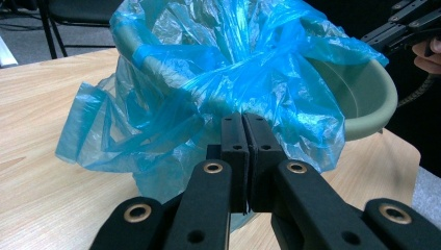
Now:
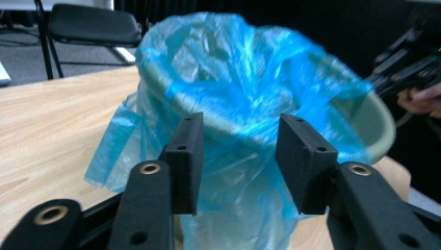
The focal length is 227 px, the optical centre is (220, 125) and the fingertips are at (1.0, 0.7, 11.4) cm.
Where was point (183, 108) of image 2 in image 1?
[150, 72]
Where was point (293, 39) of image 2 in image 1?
[290, 4]
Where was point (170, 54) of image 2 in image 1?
[148, 19]
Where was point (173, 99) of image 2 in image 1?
[142, 64]
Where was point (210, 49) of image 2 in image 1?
[197, 15]
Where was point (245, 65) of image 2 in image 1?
[236, 33]
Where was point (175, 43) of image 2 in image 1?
[155, 7]
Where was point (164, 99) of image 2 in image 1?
[134, 64]
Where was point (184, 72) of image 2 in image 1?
[166, 38]
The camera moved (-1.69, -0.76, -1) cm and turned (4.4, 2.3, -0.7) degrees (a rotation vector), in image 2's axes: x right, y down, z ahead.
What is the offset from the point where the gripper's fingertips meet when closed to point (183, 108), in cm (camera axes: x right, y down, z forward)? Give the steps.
Same point in image 1: (150, 72)
Lens distortion: small
Without the rotation = (150, 72) rotated by (-4.4, -2.3, 0.7) degrees = (142, 89)
Shift in x = 142 - 183 = -41 px
Pixels from centre = 142 - 220 = -78 px
Depth = (focal length × move right - pixels from centre × move ahead) / shift = (227 × (-1.69) - (-78) × (-1)) / (-41) = (-383.63 - 78) / (-41) = -461.63 / (-41) = 11.3 cm
Right of the camera = (x - centre x) × depth / focal length = (183 - 220) × 11.3 / 227 = -1.8 cm
Down from the camera = (y - centre y) × depth / focal length = (108 - 125) × 11.3 / 227 = -0.8 cm
Offset = (right, down, depth) - fingertips = (-1.8, -0.8, 11.3) - (1.0, 0.7, 11.4) = (-2.8, -1.5, -0.1) cm
Would the fingertips close on that exact spot? maybe
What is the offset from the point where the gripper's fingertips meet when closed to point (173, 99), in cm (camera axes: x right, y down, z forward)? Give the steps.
Same point in image 1: (142, 64)
Lens distortion: small
Without the rotation = (142, 64) rotated by (-4.4, -2.3, 0.7) degrees = (134, 81)
Shift in x = 134 - 173 = -39 px
Pixels from centre = 134 - 220 = -86 px
Depth = (focal length × move right - pixels from centre × move ahead) / shift = (227 × (-1.69) - (-86) × (-1)) / (-39) = (-383.63 - 86) / (-39) = -469.63 / (-39) = 12.0 cm
Right of the camera = (x - centre x) × depth / focal length = (173 - 220) × 12.0 / 227 = -2.5 cm
Down from the camera = (y - centre y) × depth / focal length = (99 - 125) × 12.0 / 227 = -1.4 cm
Offset = (right, down, depth) - fingertips = (-2.5, -1.4, 12.0) - (1.0, 0.7, 11.4) = (-3.5, -2.1, 0.6) cm
Would the fingertips close on that exact spot? maybe
